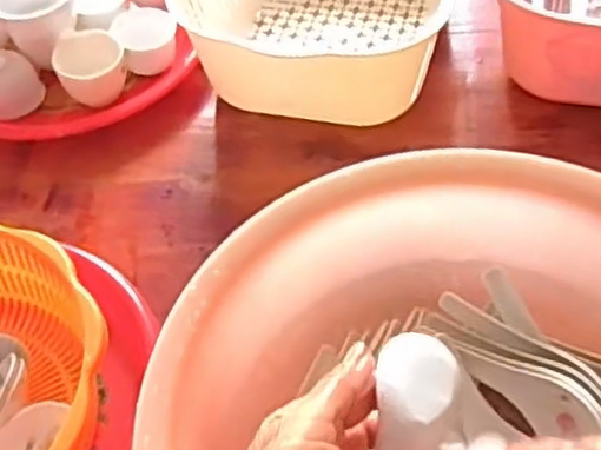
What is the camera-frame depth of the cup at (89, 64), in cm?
69.0
